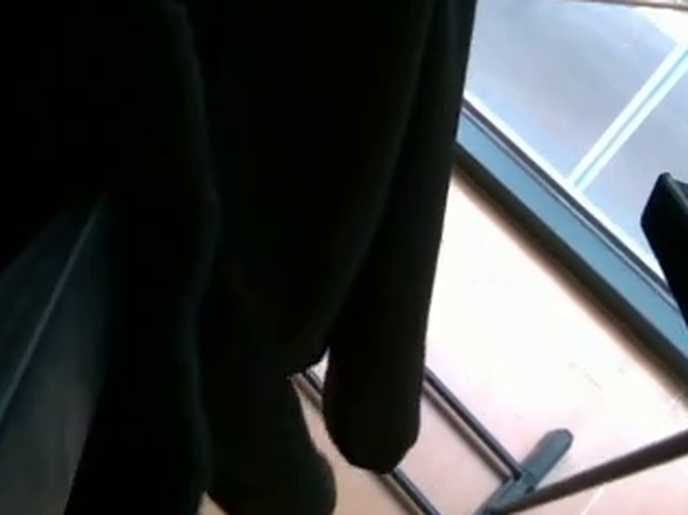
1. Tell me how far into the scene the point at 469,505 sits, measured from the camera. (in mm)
1164 millimetres
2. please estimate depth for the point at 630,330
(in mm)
1386 millimetres
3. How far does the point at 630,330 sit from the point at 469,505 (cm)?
50.0 centimetres
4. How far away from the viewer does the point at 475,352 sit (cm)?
129.1 centimetres
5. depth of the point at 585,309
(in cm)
138.7 centimetres
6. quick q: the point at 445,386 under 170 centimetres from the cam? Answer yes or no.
yes
